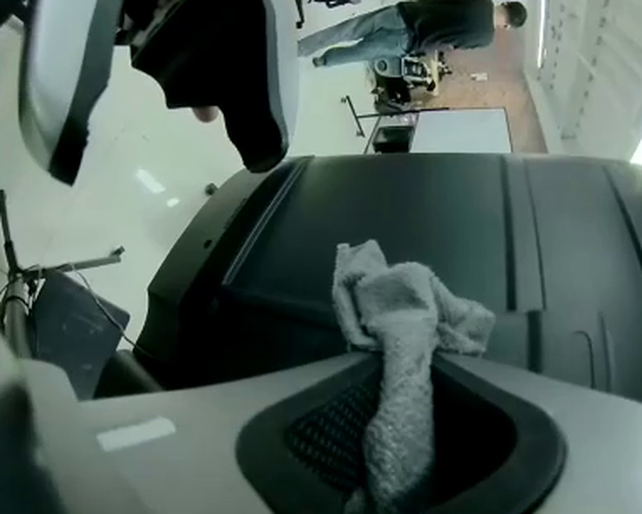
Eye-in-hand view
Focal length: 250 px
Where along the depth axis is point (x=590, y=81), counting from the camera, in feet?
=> 4.7 feet
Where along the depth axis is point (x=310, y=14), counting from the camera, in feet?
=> 6.0 feet
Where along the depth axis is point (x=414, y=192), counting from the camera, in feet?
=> 0.9 feet
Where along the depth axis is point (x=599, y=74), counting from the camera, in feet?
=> 4.0 feet
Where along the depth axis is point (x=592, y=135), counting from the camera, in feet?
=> 5.2 feet
